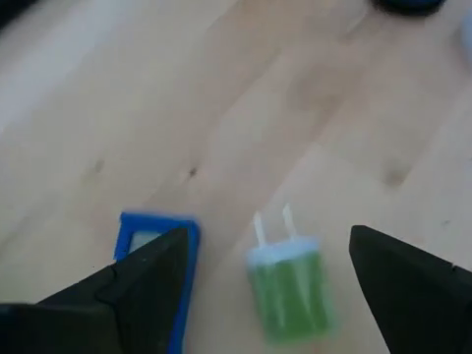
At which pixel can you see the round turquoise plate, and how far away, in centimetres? I'd need a view that shows the round turquoise plate, and this one doesn't.
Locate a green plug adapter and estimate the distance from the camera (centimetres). (288, 285), 12.0 cm
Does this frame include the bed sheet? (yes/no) no
